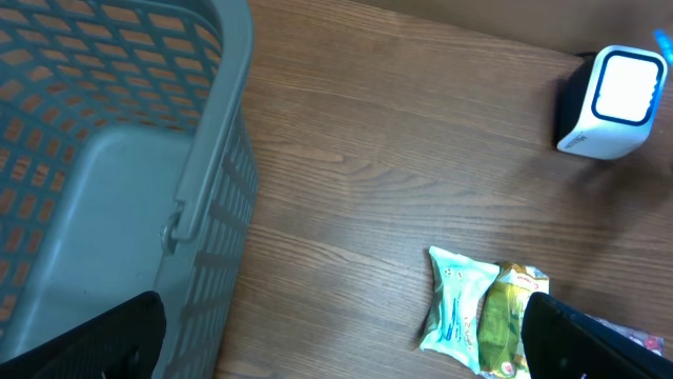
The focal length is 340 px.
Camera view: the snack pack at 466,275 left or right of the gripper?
Right
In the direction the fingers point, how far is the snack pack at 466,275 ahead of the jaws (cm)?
25.8 cm
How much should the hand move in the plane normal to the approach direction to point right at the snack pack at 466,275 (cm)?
15.6 cm right and 20.3 cm down
